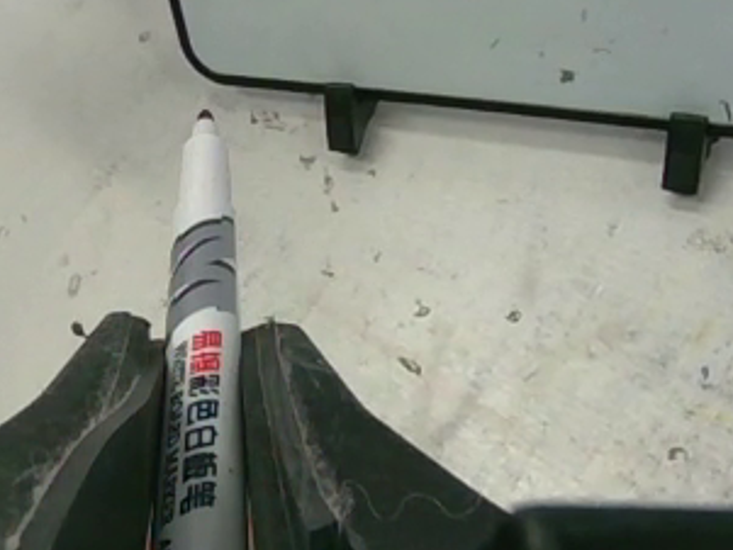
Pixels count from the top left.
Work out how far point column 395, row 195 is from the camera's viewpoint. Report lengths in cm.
Around 46.4 centimeters
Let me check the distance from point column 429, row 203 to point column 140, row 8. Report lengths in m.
Around 0.215 meters
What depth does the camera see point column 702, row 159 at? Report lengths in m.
Around 0.407 meters
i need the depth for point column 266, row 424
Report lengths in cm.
Around 10.4 centimeters
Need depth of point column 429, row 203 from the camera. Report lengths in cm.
Around 45.8 centimeters
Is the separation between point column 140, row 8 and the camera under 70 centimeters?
Yes
